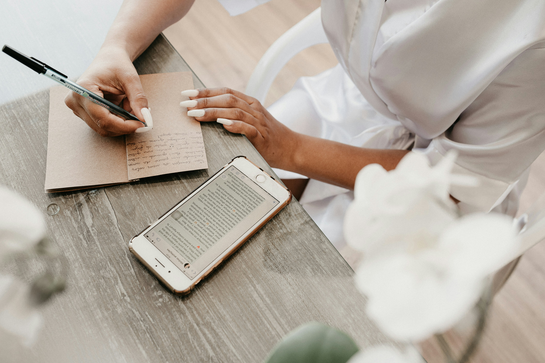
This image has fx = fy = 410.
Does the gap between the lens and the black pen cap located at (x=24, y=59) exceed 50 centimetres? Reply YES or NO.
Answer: NO.
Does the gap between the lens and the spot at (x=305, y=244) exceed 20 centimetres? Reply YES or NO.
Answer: YES.
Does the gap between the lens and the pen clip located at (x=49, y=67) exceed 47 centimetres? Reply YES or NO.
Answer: NO.
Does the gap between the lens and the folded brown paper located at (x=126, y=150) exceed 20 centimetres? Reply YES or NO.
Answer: YES.
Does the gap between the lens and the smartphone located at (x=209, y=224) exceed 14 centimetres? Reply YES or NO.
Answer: YES.
